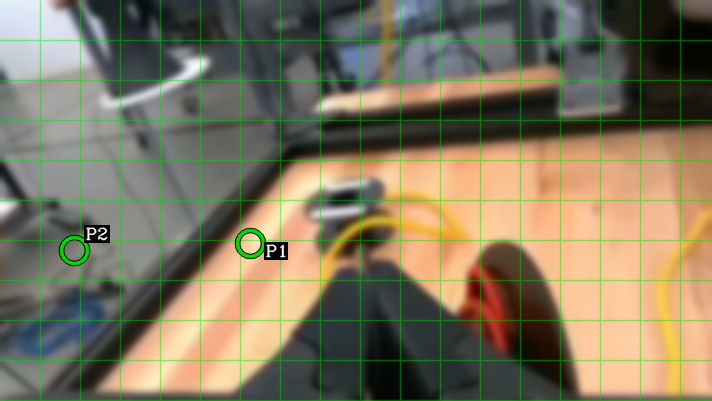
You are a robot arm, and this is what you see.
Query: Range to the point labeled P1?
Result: 1.5ft
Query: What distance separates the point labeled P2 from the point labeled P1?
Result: 7.0ft
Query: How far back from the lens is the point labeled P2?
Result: 7.4ft
